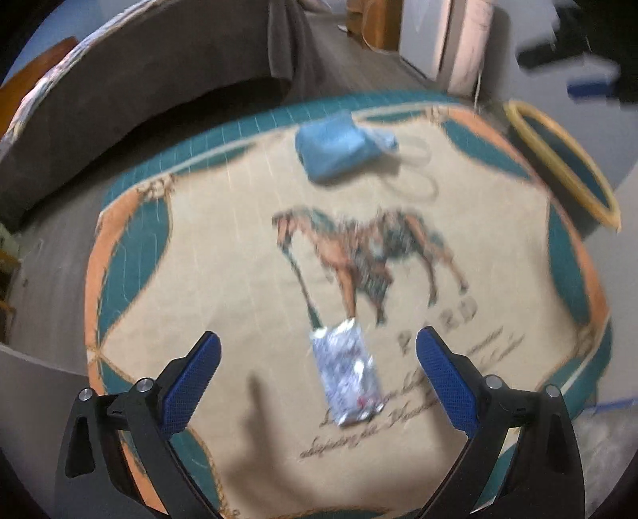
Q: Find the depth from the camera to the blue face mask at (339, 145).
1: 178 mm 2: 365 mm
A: 1: 178 mm
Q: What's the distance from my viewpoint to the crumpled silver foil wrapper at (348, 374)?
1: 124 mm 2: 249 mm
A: 1: 124 mm
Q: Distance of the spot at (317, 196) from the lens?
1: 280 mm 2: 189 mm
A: 2: 189 mm
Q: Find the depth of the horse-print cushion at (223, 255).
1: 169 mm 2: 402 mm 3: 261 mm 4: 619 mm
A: 1: 169 mm
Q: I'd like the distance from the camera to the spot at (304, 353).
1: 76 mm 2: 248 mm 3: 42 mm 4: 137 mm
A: 4: 137 mm
